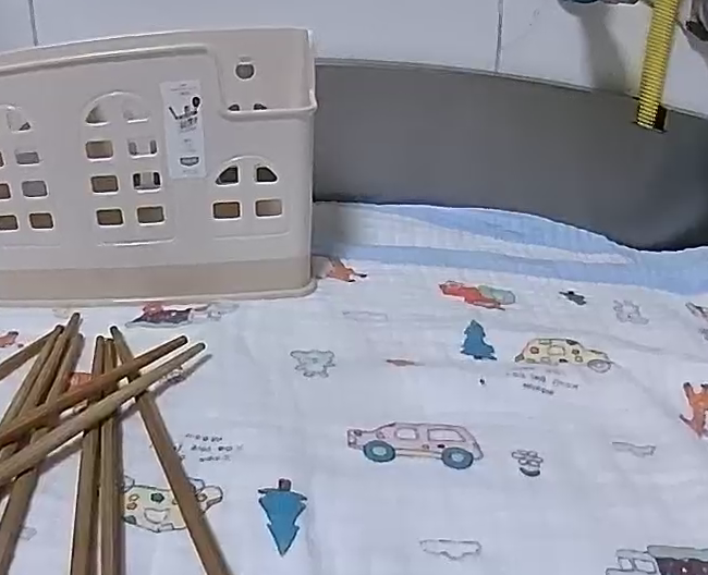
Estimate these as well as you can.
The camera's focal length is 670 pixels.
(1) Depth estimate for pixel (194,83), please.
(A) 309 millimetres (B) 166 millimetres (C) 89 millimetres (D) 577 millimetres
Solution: A
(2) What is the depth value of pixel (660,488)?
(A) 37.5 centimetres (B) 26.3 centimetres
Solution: B
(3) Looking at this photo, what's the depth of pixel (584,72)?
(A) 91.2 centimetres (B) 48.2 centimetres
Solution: B
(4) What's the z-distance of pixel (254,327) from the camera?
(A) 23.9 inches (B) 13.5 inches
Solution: B
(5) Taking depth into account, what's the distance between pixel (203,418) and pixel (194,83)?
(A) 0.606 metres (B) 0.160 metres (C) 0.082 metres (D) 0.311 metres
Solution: B
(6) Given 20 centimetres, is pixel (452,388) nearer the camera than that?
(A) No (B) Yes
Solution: A
